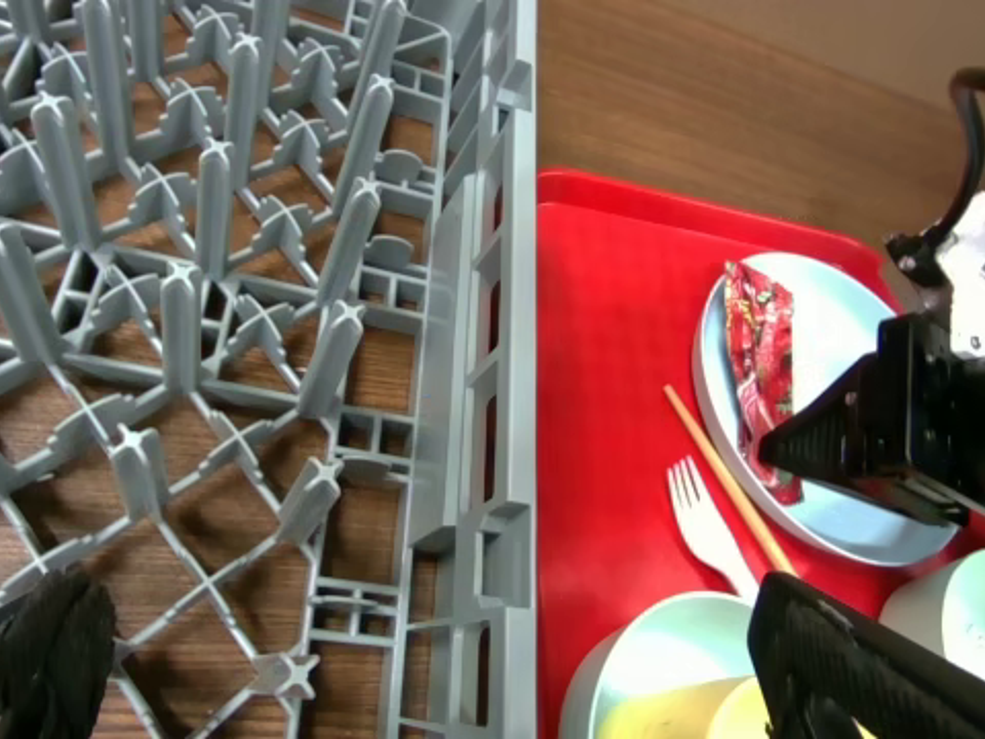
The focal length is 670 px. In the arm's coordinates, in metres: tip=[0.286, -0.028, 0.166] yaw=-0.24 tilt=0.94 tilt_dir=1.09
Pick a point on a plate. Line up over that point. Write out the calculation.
Plate: pixel (860, 528)
Going straight down, the gripper lands at: (286, 657)
Error right in the image ≈ 0.295 m
Error up in the image ≈ 0.068 m
Image right, in the arm's axes = (cos(yaw), sin(yaw)) = (cos(-0.24), sin(-0.24)) = (0.971, -0.238)
Image up, in the arm's axes = (-sin(yaw), cos(yaw)) = (0.238, 0.971)
Move = error right · image right + error up · image up = 0.295 · (0.971, -0.238) + 0.068 · (0.238, 0.971) = (0.303, -0.004) m
Goal = tip + move = (0.286, -0.028) + (0.303, -0.004) = (0.589, -0.032) m
Distance to move = √(0.303² + (-0.004)²) = 0.303 m
Lined up to begin with (within 0.02 m)? 0.303 ≥ 0.02, so no
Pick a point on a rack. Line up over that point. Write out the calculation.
Rack: pixel (481, 308)
Going straight down, the gripper lands at: (286, 657)
Error right in the image ≈ 0.056 m
Error up in the image ≈ 0.124 m
Image right, in the arm's axes = (cos(yaw), sin(yaw)) = (cos(-0.24), sin(-0.24)) = (0.971, -0.238)
Image up, in the arm's axes = (-sin(yaw), cos(yaw)) = (0.238, 0.971)
Move = error right · image right + error up · image up = 0.056 · (0.971, -0.238) + 0.124 · (0.238, 0.971) = (0.084, 0.107) m
Goal = tip + move = (0.286, -0.028) + (0.084, 0.107) = (0.370, 0.079) m
Distance to move = √(0.084² + 0.107²) = 0.136 m
Lined up to begin with (within 0.02 m)? 0.136 ≥ 0.02, so no
